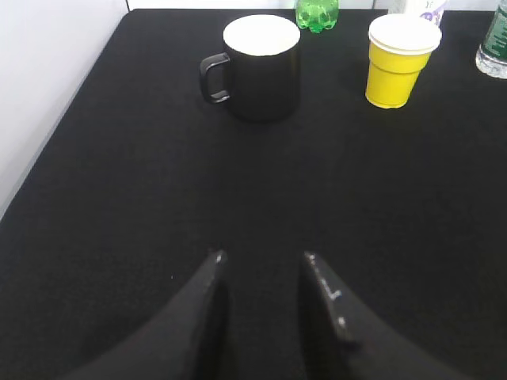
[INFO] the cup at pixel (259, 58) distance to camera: 376 mm
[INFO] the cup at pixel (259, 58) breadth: 102 mm
